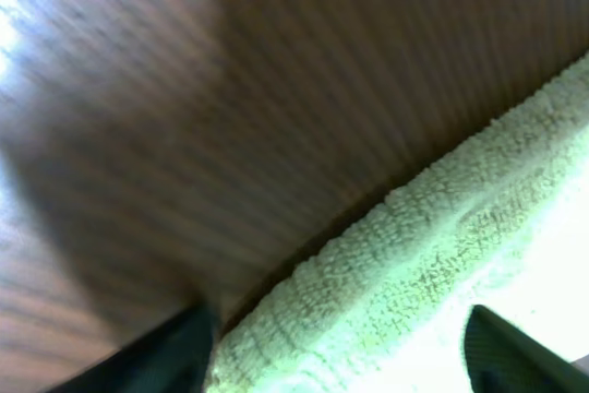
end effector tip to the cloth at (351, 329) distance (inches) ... 0.5
